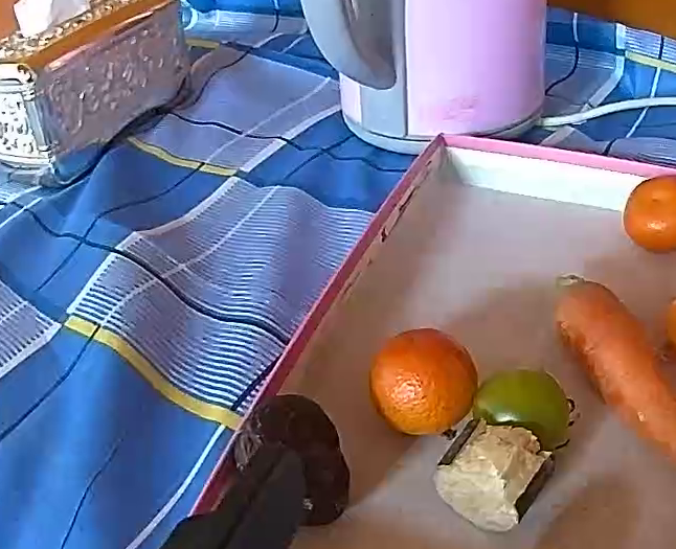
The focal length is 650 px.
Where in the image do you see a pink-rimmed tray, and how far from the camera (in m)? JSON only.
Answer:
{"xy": [338, 304], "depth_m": 0.265}

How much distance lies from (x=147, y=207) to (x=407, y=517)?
265 mm

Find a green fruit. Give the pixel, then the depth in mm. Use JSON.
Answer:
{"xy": [523, 406], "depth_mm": 202}

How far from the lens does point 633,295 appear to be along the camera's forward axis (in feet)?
0.910

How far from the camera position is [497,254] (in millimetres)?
312

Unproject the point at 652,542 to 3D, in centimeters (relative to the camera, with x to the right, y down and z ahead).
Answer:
(9.9, 9.0, 18.0)

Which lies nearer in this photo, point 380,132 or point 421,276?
point 421,276

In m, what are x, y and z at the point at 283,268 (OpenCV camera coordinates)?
(-0.028, -0.003, 0.319)

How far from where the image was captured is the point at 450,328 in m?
0.273

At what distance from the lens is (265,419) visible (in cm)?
19.7

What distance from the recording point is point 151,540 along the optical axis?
0.673ft

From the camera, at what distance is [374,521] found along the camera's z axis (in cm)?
20.3

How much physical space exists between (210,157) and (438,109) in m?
0.163

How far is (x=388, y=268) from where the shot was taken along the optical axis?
301mm

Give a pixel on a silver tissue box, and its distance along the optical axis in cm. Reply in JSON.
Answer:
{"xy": [76, 85], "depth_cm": 42.1}

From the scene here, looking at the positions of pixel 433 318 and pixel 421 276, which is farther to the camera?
pixel 421 276

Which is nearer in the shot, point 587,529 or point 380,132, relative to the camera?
point 587,529

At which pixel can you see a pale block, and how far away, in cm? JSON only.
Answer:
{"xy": [495, 472], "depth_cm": 18.1}

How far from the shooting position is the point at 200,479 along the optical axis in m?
0.224

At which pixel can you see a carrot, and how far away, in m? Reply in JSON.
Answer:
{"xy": [626, 372], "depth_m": 0.216}

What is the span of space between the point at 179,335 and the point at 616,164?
24.4 cm

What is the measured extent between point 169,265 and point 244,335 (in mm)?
76
